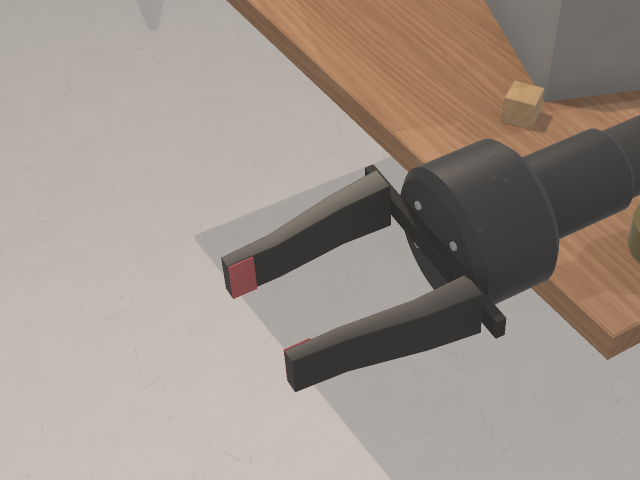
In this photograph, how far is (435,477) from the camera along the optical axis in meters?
1.643

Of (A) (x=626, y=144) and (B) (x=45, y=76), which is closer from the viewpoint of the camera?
(A) (x=626, y=144)

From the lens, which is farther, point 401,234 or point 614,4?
point 401,234

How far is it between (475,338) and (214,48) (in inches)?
33.83

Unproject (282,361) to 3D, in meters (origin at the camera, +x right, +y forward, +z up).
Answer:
(-0.054, 1.788, -0.176)

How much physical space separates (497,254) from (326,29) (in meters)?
0.731

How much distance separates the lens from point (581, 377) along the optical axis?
1775 millimetres

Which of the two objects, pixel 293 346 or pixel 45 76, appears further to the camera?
pixel 45 76

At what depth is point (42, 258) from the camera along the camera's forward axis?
1.936 meters

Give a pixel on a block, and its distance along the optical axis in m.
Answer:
[522, 105], 1.164 m

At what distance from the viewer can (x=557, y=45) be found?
1168 mm

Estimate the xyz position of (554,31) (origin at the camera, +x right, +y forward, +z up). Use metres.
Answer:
(0.221, 1.162, 0.196)

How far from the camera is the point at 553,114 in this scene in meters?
1.198

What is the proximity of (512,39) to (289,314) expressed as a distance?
0.706 meters

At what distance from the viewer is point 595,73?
3.944 feet

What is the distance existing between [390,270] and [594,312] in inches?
36.68

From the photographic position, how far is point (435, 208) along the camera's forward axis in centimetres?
62.5

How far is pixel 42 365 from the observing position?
1775 mm
